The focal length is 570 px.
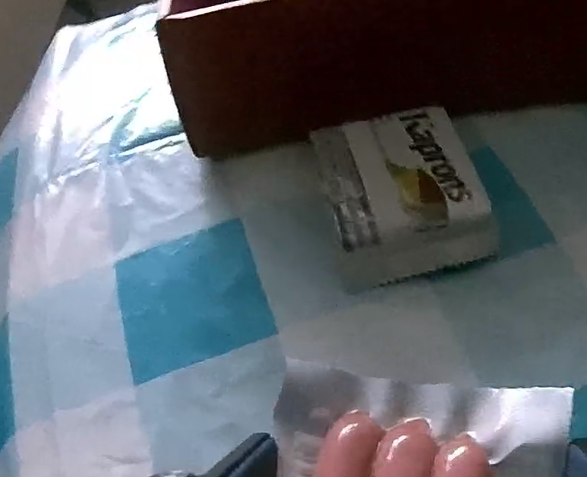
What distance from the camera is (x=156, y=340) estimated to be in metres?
0.199

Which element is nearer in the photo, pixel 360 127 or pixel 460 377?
pixel 460 377

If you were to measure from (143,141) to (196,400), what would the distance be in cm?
13.6

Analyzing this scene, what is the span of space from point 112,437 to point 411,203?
133 mm

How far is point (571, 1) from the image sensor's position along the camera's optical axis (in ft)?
0.659

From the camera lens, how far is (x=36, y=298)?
0.728 feet

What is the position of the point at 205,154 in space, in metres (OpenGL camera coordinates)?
(-0.039, 0.036, -0.242)

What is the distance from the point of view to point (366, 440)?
142 millimetres

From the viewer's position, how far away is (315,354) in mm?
186

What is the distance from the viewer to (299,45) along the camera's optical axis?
0.208 m

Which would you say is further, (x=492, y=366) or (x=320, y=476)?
(x=492, y=366)

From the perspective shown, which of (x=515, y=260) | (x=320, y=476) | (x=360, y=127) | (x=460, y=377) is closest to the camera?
(x=320, y=476)

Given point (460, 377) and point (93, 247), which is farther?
point (93, 247)

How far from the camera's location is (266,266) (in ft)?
0.688

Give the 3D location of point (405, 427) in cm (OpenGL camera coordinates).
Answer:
(2.9, -5.1, -14.3)

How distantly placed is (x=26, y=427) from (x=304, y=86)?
0.557ft

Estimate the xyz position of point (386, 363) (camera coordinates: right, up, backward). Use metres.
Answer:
(0.030, -0.041, -0.180)

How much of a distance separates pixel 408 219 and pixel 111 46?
0.811ft

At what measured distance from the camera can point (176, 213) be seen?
9.18 inches

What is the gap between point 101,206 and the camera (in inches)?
9.62

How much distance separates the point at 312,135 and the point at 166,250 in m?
0.074

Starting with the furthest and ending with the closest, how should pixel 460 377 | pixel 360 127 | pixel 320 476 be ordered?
pixel 360 127, pixel 460 377, pixel 320 476

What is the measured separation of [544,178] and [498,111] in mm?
45
